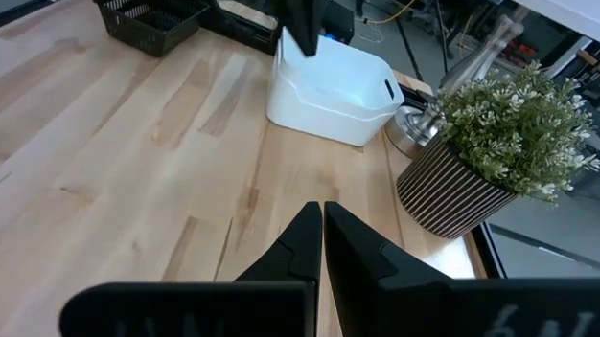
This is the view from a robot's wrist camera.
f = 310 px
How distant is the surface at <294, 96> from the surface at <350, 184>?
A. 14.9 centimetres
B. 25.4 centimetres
A
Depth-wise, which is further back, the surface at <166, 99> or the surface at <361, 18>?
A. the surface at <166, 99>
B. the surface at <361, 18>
B
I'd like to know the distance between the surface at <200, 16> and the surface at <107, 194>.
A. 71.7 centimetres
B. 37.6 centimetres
B
